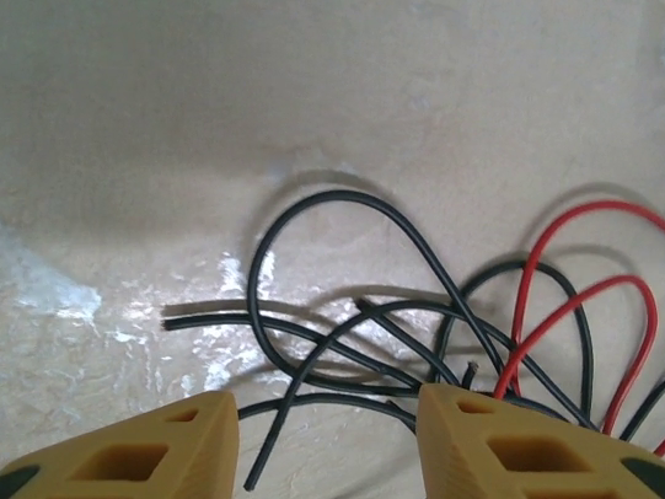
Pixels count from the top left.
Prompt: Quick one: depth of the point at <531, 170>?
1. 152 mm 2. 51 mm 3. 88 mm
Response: 1.

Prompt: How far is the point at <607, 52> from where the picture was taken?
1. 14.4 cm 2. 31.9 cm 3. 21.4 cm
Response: 1.

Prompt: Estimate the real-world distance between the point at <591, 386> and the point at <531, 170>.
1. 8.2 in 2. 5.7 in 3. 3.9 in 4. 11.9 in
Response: 3.

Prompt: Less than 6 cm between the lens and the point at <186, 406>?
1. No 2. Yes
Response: 1.

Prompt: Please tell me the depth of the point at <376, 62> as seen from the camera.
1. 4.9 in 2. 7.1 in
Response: 1.

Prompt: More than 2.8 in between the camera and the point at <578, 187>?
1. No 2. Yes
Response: 2.

